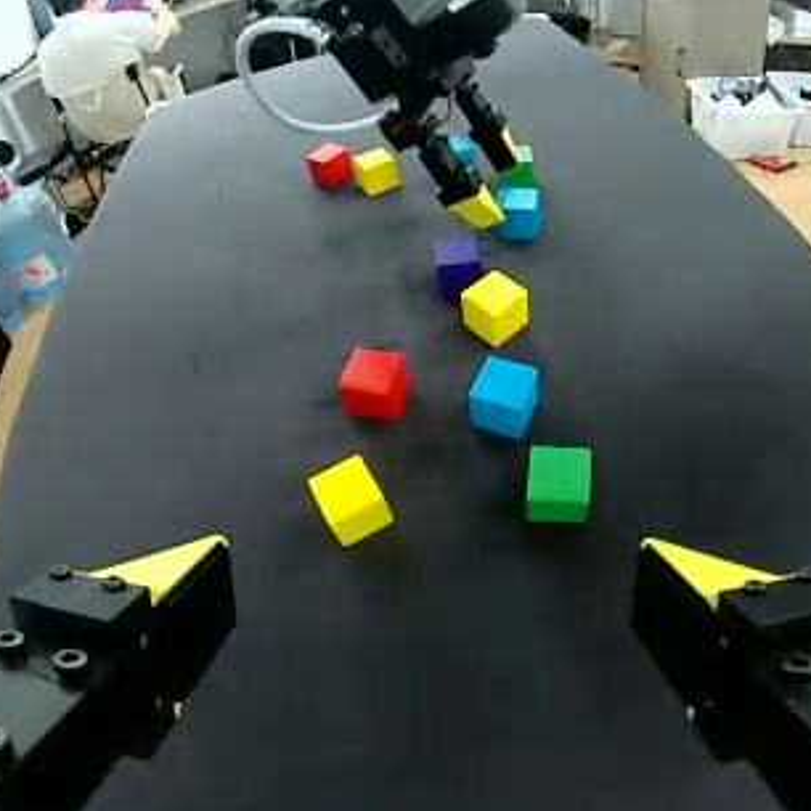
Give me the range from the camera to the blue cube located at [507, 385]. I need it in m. ~0.300m
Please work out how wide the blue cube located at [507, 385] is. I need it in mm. ~36mm
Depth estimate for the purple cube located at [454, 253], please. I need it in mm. ~380mm
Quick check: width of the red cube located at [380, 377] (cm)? ~4.0cm
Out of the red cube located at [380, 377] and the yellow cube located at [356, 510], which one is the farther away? The red cube
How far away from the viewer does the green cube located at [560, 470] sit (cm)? ~26.2cm
